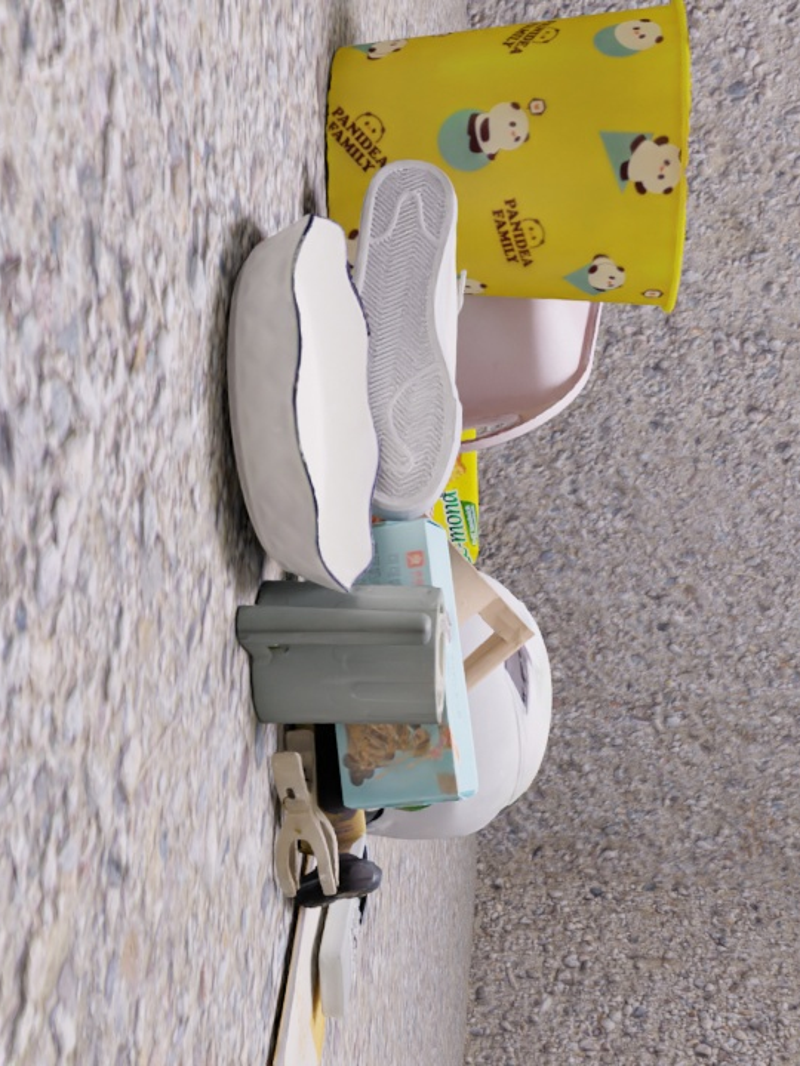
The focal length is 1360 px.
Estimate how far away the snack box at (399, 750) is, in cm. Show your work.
Edge pixels: (382, 521), (415, 807)
True size parallel to the image plane ≈ 18.0 cm
Apparent size = √((415 - 382)² + (807 - 521)²) = 288 px
Distance = focal length × true size / apparent size = 1360 × 18.0 / 288 = 85.0 cm
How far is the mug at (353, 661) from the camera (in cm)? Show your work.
Edge pixels: (236, 639), (446, 639)
True size parallel to the image plane ≈ 11.8 cm
Apparent size = 446 - 236 = 210 px
Distance = focal length × true size / apparent size = 1360 × 11.8 / 210 = 76.4 cm
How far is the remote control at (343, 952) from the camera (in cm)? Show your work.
Edge pixels: (343, 897), (333, 1020)
True size parallel to the image plane ≈ 9.0 cm
Apparent size = √((343 - 333)² + (1020 - 897)²) = 123 px
Distance = focal length × true size / apparent size = 1360 × 9.0 / 123 = 99.5 cm
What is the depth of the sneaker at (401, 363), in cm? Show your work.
Edge pixels: (401, 160), (419, 518)
True size parallel to the image plane ≈ 23.9 cm
Apparent size = √((419 - 401)² + (518 - 160)²) = 358 px
Distance = focal length × true size / apparent size = 1360 × 23.9 / 358 = 90.8 cm
